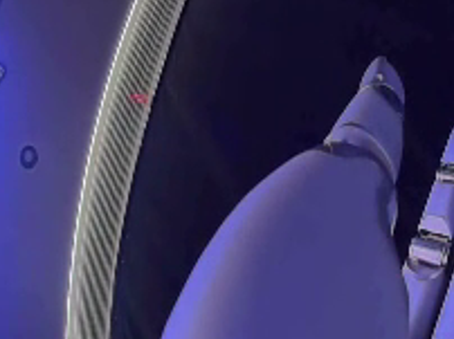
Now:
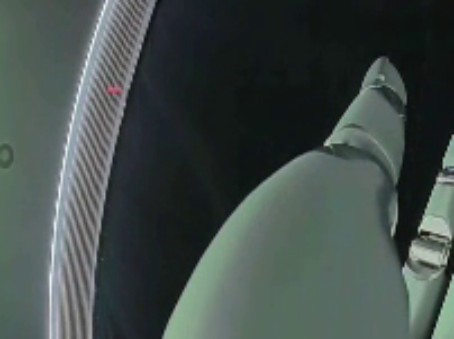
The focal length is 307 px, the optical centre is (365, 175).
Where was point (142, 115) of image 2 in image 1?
[166, 126]
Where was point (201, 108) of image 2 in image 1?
[225, 126]
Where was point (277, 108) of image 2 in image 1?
[303, 133]
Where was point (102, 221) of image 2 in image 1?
[123, 225]
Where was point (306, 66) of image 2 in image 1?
[333, 92]
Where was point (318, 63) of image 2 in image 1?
[344, 91]
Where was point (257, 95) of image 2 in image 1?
[282, 118]
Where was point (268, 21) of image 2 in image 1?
[295, 42]
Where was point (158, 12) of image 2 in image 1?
[183, 23]
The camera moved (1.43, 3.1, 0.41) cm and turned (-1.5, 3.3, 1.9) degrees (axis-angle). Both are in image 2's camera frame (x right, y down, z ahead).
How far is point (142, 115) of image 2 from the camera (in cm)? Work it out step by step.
Match in image 1: (166, 126)
Lens distortion: too large to triangulate
Depth by eye: about 92.8 cm
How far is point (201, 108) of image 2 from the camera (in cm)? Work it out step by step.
Match in image 1: (225, 126)
Lens distortion: too large to triangulate
Depth by eye: about 77.1 cm
